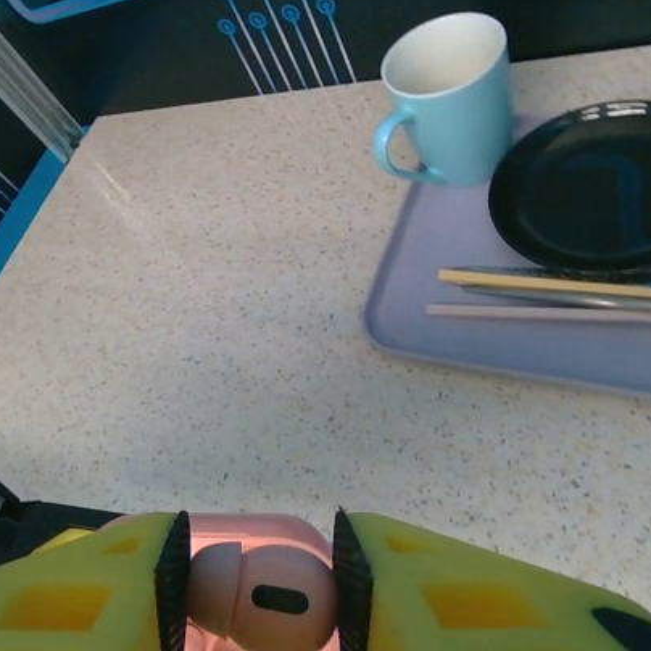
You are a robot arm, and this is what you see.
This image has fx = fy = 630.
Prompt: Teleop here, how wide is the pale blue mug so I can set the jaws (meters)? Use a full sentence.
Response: The estimated width of the pale blue mug is 0.083 metres.

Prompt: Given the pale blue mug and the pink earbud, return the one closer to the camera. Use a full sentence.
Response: Of the pink earbud and the pale blue mug, the one nearer the lens is the pink earbud.

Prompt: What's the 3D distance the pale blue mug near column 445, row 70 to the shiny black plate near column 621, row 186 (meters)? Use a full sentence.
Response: A string stretched from the pale blue mug near column 445, row 70 to the shiny black plate near column 621, row 186 would measure 0.146 metres.

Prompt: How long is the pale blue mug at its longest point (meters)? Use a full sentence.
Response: Taking its longest dimension, the pale blue mug measures about 0.117 metres.

